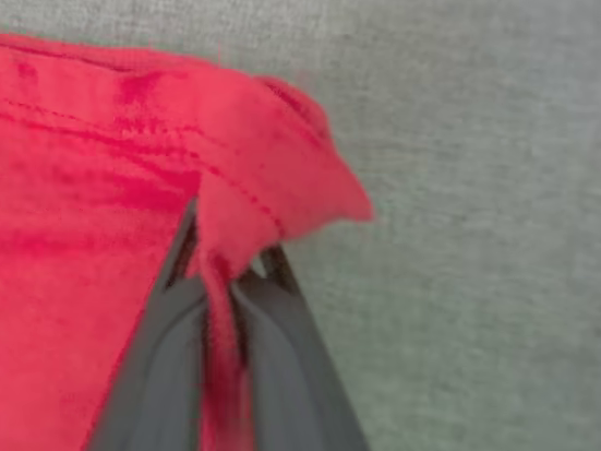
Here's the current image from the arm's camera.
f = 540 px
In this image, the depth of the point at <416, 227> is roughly 5.9 inches.
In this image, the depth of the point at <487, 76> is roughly 6.0 inches.
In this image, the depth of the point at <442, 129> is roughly 6.0 inches.
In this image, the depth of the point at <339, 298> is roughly 5.8 inches.
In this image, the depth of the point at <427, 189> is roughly 5.9 inches.
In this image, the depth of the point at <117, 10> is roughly 5.9 inches.
